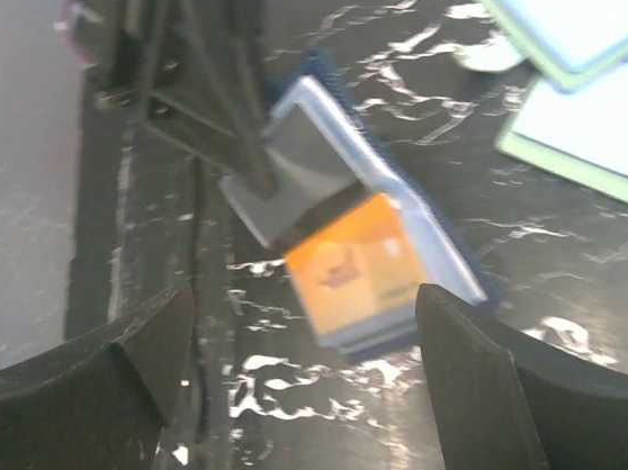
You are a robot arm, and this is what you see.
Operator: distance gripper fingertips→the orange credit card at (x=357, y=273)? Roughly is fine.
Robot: ~11 centimetres
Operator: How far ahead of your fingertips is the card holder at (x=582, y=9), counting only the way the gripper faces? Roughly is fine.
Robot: ~19 centimetres
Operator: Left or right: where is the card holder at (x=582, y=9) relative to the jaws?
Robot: right
